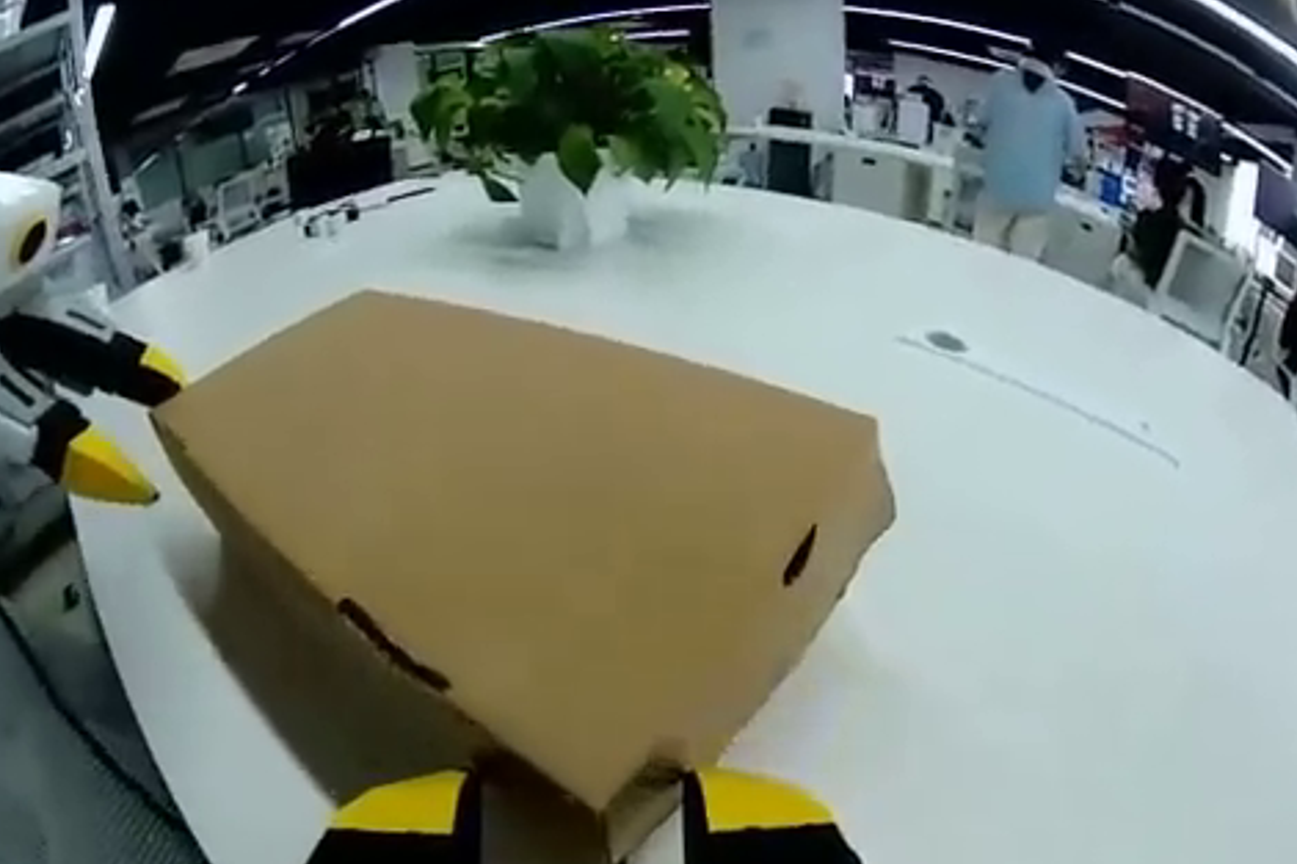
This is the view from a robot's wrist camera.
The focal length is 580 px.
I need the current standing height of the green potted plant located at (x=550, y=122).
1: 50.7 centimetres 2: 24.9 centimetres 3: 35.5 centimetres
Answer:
2
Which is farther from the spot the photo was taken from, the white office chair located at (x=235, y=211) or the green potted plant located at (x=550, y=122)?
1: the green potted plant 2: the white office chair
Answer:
2
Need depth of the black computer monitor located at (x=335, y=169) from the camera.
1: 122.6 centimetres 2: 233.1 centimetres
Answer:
2
